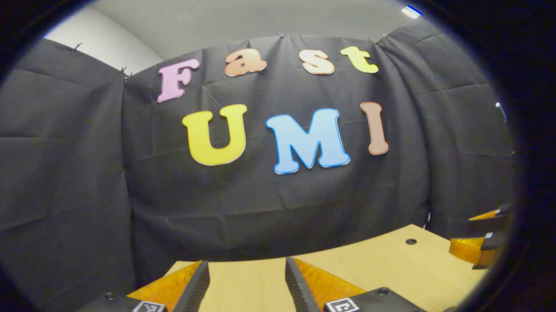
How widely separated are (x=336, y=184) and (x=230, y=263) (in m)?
0.687

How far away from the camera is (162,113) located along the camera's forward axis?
3.503 feet

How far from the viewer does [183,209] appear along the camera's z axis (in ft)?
2.958

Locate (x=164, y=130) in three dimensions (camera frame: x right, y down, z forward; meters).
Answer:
(-0.741, -0.222, 1.035)

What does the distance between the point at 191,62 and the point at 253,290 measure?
1.602 metres

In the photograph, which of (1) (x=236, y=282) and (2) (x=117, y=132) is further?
(2) (x=117, y=132)

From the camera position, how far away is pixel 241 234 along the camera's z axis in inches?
34.33

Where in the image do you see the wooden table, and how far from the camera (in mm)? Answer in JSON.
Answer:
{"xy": [383, 266], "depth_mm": 420}

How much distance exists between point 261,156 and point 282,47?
99.4 cm

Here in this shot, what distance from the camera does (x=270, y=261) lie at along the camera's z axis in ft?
1.918

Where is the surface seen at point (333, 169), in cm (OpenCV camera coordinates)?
(31.0, 7.9, 96.7)

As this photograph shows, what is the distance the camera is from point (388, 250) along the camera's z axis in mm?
511

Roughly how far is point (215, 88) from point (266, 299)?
1284mm

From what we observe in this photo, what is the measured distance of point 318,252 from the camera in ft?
1.999

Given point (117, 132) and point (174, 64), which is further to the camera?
point (174, 64)

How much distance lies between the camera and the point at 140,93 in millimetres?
1093

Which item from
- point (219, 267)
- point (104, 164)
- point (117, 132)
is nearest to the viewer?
point (219, 267)

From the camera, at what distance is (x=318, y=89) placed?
1.104 meters
